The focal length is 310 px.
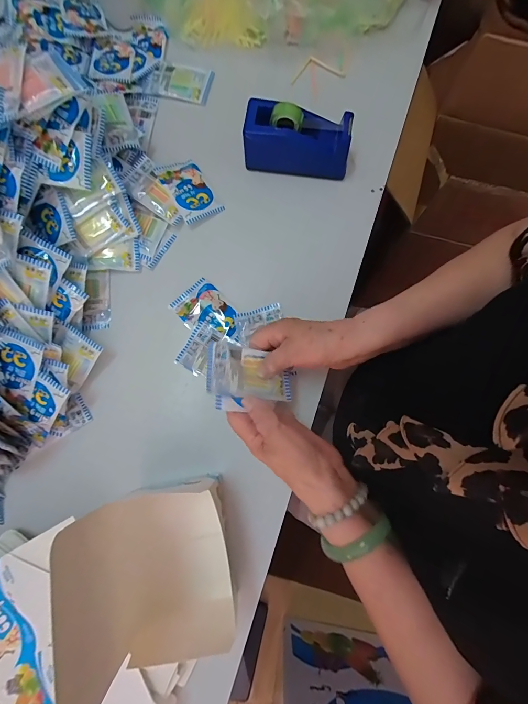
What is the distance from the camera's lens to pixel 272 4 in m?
0.449

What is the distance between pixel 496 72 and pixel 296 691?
3.275 ft

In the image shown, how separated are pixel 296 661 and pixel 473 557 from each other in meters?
0.462

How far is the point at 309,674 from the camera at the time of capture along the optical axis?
0.462 metres

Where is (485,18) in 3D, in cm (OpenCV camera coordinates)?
(46.4, -69.9, 65.9)

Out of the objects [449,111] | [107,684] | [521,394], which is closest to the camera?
[521,394]

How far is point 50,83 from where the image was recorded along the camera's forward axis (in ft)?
1.130

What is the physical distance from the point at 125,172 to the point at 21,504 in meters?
0.471

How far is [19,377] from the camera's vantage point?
375 millimetres

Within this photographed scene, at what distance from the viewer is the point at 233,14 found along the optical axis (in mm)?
499

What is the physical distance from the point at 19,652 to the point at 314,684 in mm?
382

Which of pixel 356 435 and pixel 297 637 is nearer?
pixel 356 435

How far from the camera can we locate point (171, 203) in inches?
17.97

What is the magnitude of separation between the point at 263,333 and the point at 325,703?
499 millimetres

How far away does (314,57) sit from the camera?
51.4 centimetres

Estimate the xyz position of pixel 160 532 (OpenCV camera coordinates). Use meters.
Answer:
(-0.120, 0.209, 0.364)

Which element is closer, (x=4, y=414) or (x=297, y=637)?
(x=4, y=414)

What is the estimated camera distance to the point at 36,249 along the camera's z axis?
38.6cm

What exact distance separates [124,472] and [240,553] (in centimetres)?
18.3

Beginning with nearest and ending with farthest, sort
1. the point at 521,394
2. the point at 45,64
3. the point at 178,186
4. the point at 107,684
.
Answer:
the point at 521,394, the point at 107,684, the point at 45,64, the point at 178,186

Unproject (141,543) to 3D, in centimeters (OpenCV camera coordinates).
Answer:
(-13.5, 21.1, 34.6)

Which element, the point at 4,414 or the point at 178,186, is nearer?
the point at 4,414

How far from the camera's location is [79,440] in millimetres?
410
